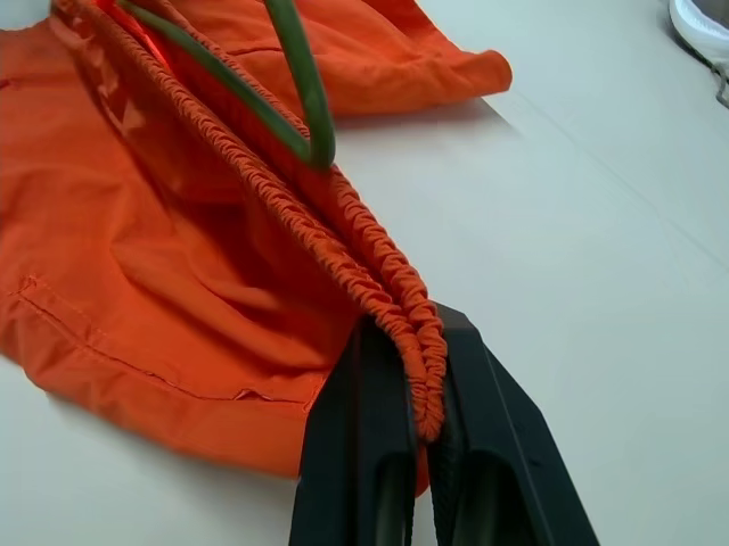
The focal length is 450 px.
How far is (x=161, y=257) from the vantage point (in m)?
0.156

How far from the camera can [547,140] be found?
29.0cm

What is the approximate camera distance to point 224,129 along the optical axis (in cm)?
9.9

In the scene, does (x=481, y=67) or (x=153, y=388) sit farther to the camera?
(x=481, y=67)

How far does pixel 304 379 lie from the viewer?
0.403 feet

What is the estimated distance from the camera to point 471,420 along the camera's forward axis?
0.198 ft

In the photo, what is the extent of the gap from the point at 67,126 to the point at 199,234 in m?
0.090

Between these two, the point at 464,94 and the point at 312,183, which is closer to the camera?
the point at 312,183

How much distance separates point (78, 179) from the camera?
17.7 cm

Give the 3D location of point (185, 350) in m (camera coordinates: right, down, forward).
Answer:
(-0.053, 0.024, 0.136)

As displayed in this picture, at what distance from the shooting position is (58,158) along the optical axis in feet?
0.599

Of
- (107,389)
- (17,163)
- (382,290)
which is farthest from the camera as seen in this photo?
(17,163)

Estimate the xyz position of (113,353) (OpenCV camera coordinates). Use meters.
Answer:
(-0.074, 0.024, 0.134)

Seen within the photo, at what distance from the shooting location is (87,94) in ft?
0.672

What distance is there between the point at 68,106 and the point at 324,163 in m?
0.178

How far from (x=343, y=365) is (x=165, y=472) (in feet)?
0.307

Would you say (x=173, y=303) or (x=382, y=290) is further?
(x=173, y=303)

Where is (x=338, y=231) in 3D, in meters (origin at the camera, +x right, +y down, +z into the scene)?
(-0.004, -0.008, 0.084)

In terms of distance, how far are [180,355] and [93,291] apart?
0.041 meters

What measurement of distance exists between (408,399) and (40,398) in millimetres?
136

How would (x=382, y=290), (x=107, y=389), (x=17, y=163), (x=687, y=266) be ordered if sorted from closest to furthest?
(x=382, y=290) → (x=107, y=389) → (x=17, y=163) → (x=687, y=266)

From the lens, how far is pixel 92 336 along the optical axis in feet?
0.450
